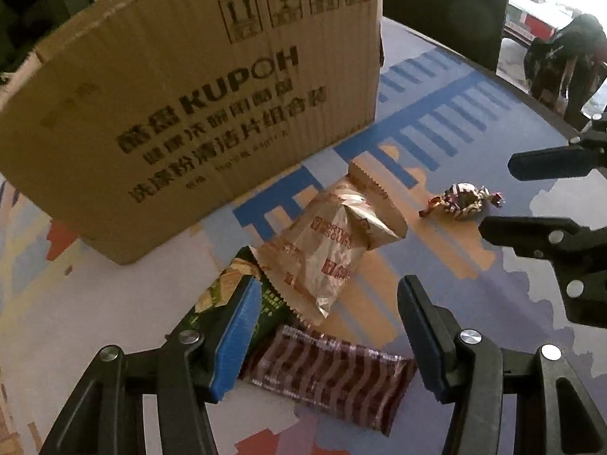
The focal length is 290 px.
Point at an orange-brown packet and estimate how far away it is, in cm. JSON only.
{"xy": [312, 257], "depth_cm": 13.9}
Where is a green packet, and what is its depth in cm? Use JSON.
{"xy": [276, 313], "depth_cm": 14.7}
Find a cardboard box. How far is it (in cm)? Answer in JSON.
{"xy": [234, 61], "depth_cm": 12.1}
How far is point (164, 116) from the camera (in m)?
0.120
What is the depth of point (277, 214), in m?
0.195
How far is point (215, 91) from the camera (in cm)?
12.8
